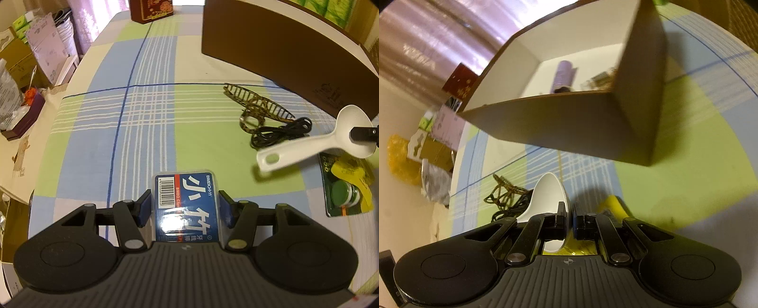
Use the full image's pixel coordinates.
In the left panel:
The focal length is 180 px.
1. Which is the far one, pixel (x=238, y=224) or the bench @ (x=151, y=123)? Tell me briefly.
Of pixel (x=238, y=224) and the bench @ (x=151, y=123), the more distant from the viewpoint is the bench @ (x=151, y=123).
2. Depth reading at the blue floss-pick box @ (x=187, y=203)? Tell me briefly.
The blue floss-pick box @ (x=187, y=203) lies at roughly 12.0 cm from the camera.
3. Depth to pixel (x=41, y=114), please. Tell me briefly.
Pixel (x=41, y=114) appears at a camera distance of 59.3 cm.
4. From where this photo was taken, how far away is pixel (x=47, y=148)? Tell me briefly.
Pixel (x=47, y=148) is at a depth of 19.6 cm.
